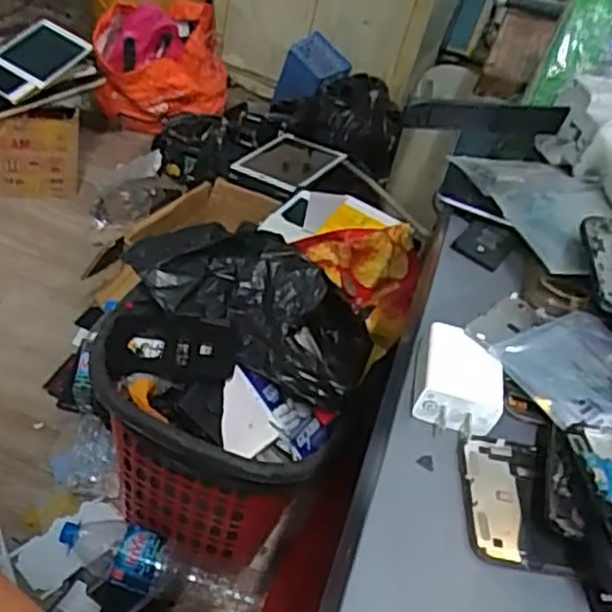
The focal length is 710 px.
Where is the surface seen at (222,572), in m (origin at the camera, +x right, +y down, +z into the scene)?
(-0.119, 0.385, 0.990)

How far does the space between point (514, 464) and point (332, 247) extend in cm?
63.4

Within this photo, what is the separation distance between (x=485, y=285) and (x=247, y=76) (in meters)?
1.814

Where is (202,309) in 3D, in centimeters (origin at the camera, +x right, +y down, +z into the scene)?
(-12.8, 0.5, 87.1)

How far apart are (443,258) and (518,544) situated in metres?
0.203

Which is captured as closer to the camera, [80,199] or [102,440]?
[102,440]

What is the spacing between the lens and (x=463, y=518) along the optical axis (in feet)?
1.090

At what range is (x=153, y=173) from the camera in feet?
5.575

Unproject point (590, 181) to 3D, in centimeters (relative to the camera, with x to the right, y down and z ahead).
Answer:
(19.7, -8.5, 54.4)

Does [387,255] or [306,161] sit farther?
[306,161]

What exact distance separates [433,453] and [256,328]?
1.727 feet

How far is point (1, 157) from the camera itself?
1498 millimetres

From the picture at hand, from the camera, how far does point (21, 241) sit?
4.877 ft

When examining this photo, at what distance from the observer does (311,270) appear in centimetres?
87.7

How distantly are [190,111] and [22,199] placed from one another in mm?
471

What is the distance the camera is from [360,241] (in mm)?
948

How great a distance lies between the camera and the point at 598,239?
0.444m

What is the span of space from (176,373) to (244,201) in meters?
0.616

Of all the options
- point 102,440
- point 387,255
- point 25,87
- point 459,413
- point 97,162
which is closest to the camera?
point 459,413

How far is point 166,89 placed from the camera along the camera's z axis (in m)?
1.766

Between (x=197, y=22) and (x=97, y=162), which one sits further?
(x=197, y=22)

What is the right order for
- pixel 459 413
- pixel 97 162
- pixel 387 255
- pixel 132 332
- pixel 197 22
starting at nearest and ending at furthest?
1. pixel 459 413
2. pixel 132 332
3. pixel 387 255
4. pixel 97 162
5. pixel 197 22

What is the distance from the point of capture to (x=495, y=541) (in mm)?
326
